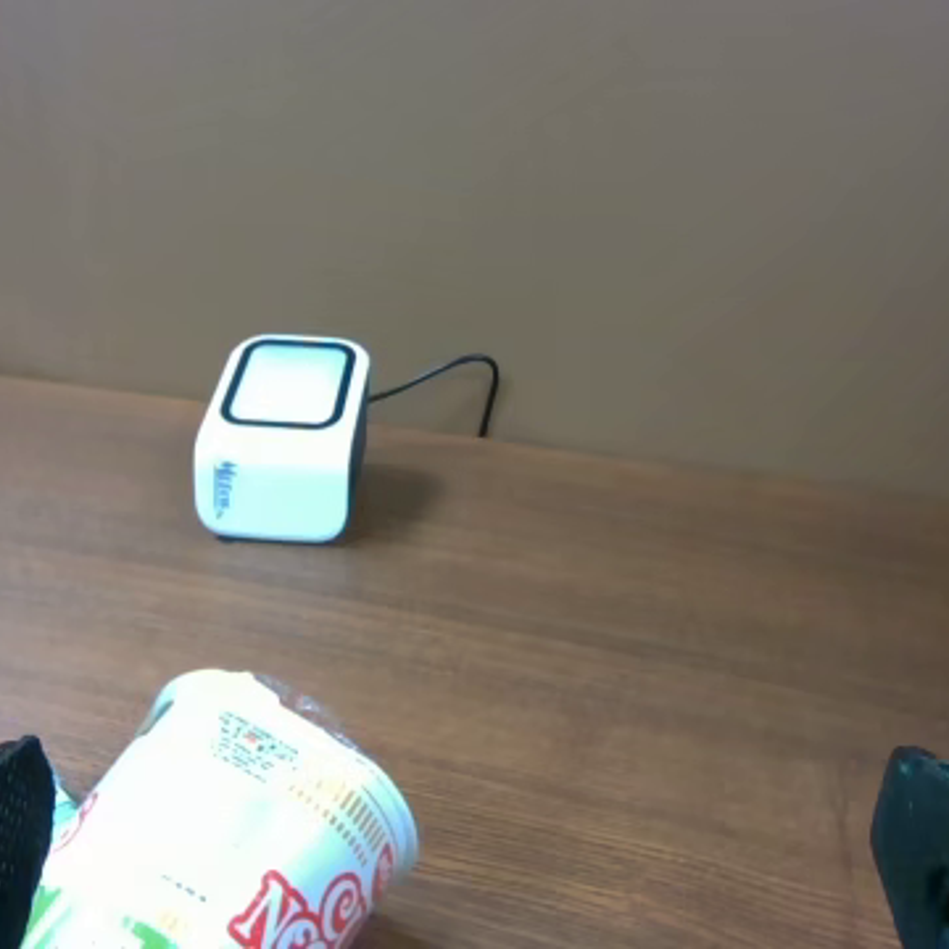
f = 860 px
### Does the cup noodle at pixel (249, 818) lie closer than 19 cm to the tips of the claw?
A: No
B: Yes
B: Yes

